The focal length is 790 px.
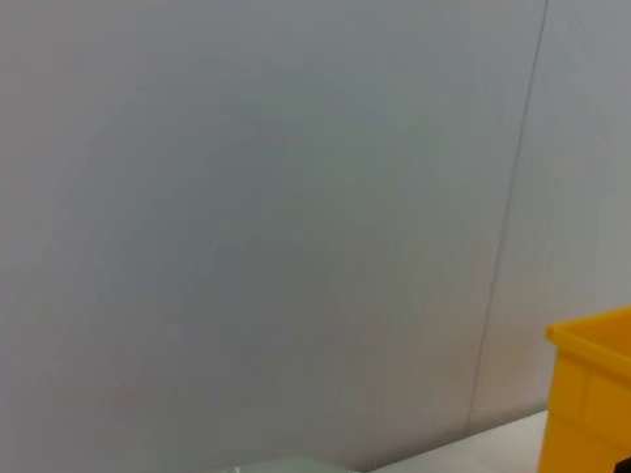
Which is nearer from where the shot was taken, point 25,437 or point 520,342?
point 25,437

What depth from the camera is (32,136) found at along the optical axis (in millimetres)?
353

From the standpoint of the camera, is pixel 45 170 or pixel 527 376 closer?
pixel 45 170

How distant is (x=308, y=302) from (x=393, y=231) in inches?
3.04

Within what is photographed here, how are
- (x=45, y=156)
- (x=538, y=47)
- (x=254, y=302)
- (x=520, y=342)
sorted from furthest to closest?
1. (x=520, y=342)
2. (x=538, y=47)
3. (x=254, y=302)
4. (x=45, y=156)

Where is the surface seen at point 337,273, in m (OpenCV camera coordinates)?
(0.014, 0.023, 0.500)

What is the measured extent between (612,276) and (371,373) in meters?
0.282

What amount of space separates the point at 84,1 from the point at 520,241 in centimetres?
38.3

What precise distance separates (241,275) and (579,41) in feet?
1.048

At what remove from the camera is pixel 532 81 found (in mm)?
569

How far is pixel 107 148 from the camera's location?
0.378 m

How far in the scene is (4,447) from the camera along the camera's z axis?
38.8cm

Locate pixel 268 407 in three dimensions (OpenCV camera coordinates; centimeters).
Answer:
(-2.9, 10.6, 49.4)

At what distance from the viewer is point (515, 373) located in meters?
0.659

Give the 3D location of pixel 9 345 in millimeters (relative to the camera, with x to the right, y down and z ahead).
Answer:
(-144, 51, 375)

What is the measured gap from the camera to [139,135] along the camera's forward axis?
1.269ft

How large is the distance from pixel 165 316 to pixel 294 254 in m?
0.089

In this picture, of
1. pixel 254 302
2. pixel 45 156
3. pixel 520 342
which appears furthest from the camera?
pixel 520 342

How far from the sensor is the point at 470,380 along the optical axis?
0.623 metres

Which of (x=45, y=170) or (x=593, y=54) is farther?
(x=593, y=54)

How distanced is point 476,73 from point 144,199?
250 mm

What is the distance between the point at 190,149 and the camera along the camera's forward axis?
1.335ft

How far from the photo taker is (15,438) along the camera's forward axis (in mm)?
391
